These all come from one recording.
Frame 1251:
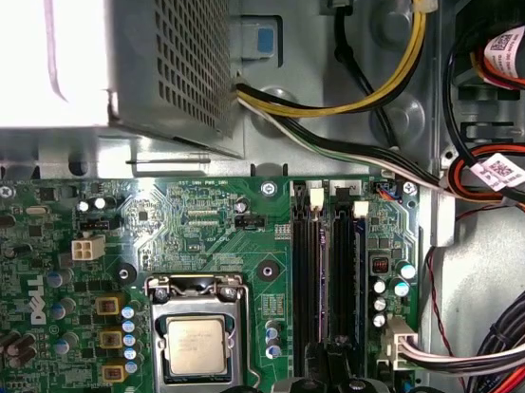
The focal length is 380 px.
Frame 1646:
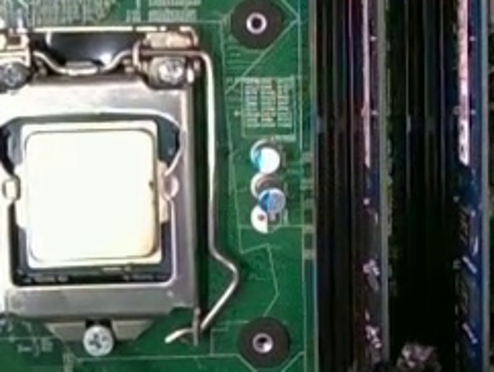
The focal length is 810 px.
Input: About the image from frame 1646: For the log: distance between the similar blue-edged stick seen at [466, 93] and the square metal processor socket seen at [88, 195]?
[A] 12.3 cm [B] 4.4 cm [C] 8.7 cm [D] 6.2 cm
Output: [C] 8.7 cm
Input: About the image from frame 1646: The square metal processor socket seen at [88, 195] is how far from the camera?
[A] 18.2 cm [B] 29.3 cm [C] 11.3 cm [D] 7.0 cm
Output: [A] 18.2 cm
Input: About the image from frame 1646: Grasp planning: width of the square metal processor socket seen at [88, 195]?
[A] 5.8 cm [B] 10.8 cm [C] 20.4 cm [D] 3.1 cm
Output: [D] 3.1 cm
